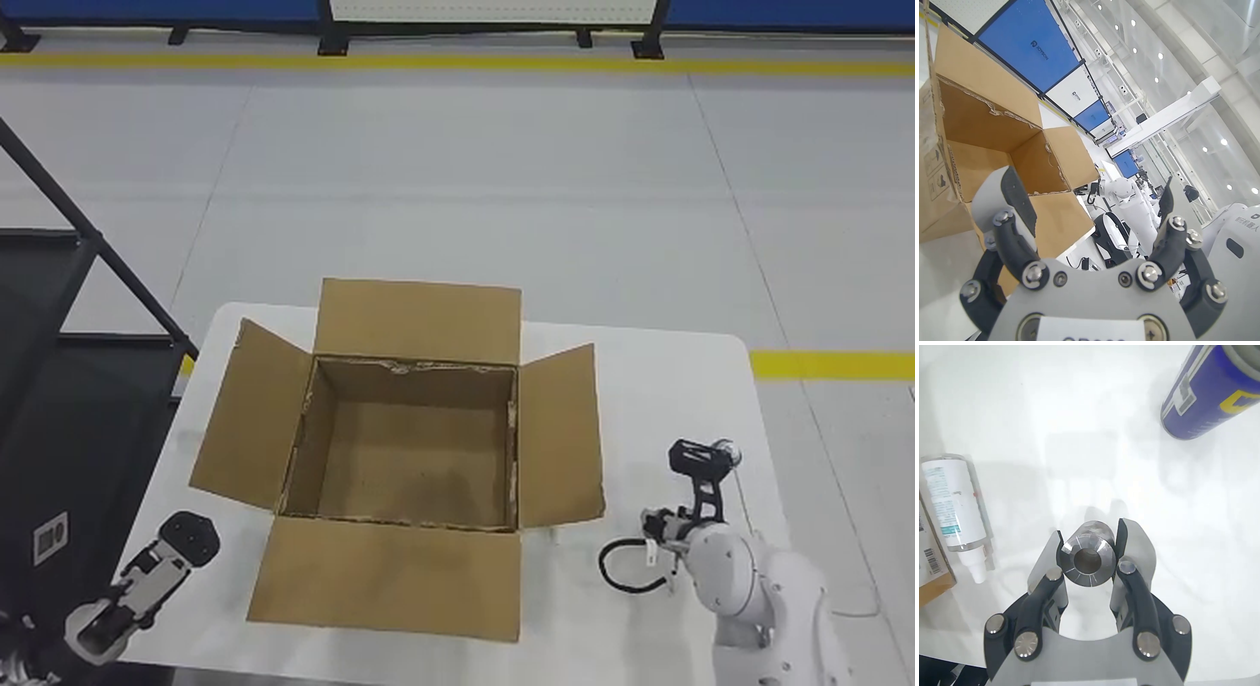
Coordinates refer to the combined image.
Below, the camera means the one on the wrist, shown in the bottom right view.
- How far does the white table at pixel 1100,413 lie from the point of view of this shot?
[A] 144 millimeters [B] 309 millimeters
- A
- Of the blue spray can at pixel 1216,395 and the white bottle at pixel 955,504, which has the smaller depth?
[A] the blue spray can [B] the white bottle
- A
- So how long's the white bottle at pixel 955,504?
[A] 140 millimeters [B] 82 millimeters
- A
